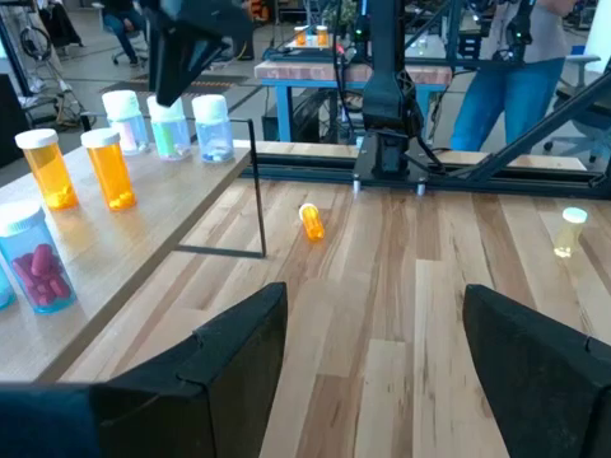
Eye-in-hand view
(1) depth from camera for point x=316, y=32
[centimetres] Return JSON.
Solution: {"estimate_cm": 196.2}
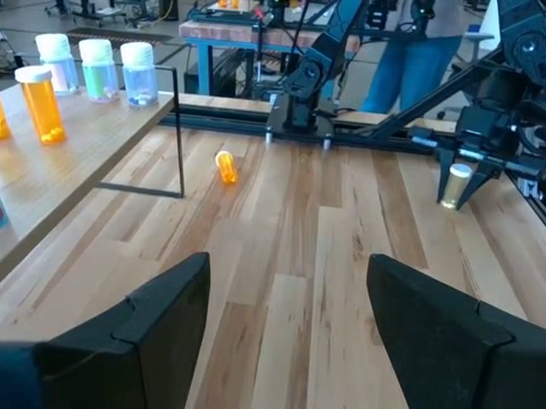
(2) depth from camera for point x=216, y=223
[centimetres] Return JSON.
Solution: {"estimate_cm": 48.5}
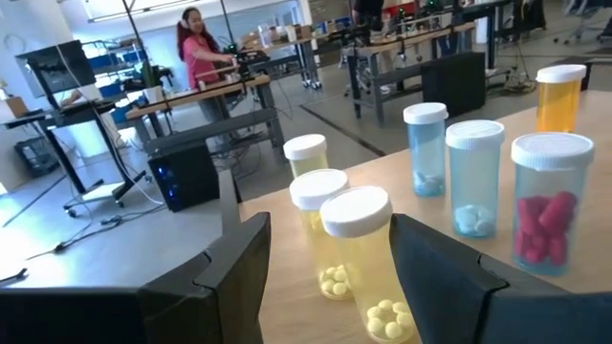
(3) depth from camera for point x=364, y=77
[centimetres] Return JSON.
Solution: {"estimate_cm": 354.8}
